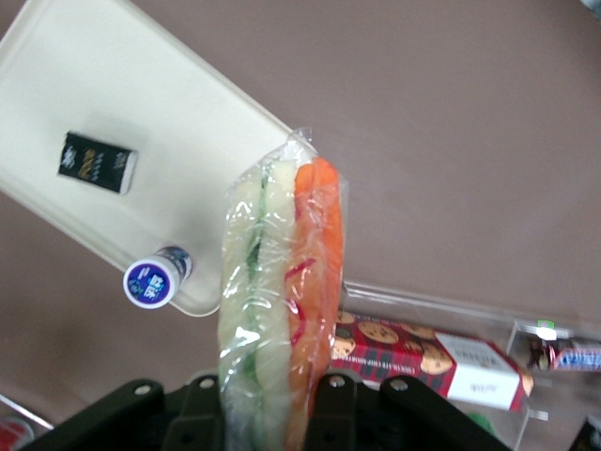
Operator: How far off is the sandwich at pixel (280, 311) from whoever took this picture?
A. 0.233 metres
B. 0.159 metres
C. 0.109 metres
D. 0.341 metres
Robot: C. 0.109 metres
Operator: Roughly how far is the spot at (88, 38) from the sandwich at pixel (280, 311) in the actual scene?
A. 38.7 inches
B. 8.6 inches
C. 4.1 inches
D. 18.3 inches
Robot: D. 18.3 inches
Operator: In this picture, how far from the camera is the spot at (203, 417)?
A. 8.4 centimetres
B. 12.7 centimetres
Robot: A. 8.4 centimetres
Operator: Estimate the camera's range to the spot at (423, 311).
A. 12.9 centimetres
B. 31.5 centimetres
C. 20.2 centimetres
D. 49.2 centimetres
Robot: D. 49.2 centimetres
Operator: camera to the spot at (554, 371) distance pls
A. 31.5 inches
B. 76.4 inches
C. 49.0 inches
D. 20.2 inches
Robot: D. 20.2 inches
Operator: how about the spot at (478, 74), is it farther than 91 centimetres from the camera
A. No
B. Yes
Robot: A. No
